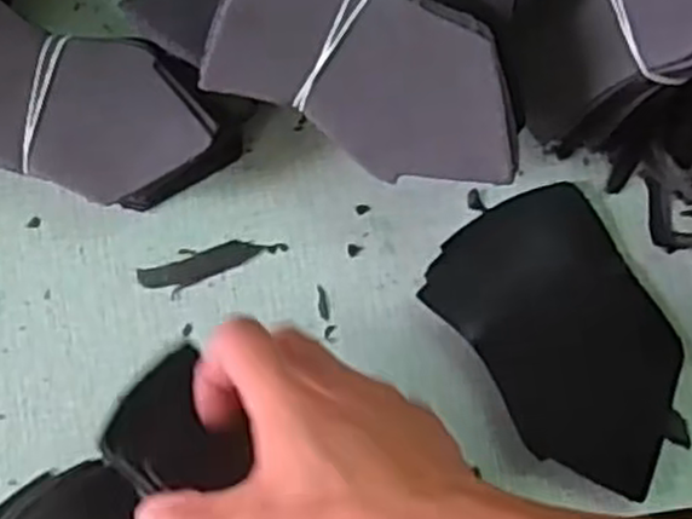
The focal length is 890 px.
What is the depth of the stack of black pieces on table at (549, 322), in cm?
44.3
